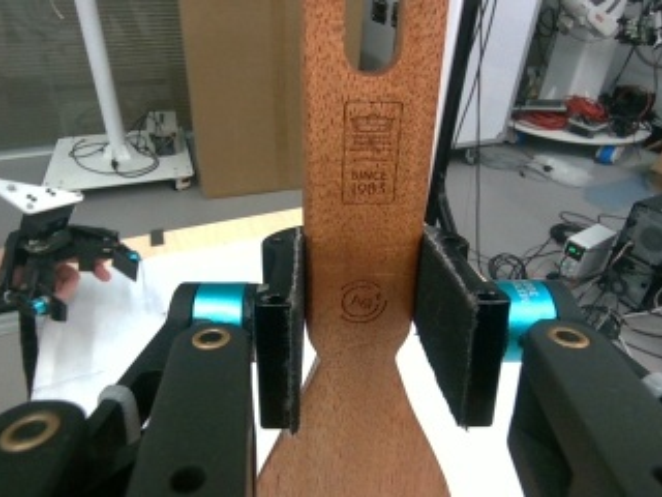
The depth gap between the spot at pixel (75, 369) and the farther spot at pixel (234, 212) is one hundred fifty-two centimetres.
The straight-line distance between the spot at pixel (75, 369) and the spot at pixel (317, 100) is fifty-one centimetres.
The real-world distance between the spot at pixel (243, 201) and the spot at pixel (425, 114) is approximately two hundred six centimetres.
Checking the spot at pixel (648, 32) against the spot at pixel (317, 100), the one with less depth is the spot at pixel (317, 100).
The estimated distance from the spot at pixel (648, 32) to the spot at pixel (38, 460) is three hundred eight centimetres.
